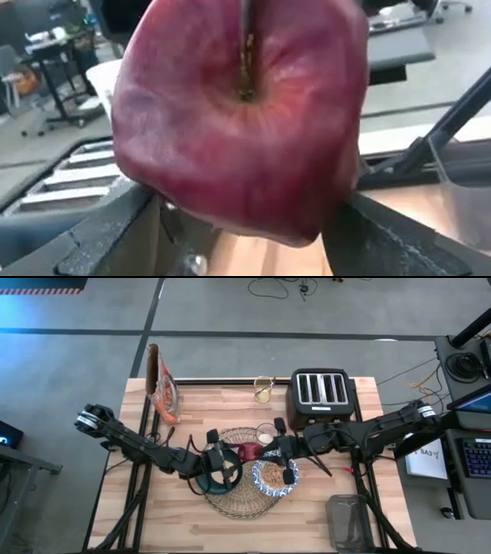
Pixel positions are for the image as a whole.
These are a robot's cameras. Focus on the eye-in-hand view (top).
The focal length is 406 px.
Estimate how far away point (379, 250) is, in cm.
7.6
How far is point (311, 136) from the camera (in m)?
0.082
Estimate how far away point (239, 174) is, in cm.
8.3
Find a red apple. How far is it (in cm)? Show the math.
Location: (236, 102)
Endpoints: (114, 92), (359, 119)
Apparent span = √((359 − 114)² + (119 − 92)²) = 246 px
Real span ≈ 5.4 cm
Distance = focal length × real span ÷ apparent span = 406 × 5.4 ÷ 246 = 8.9 cm
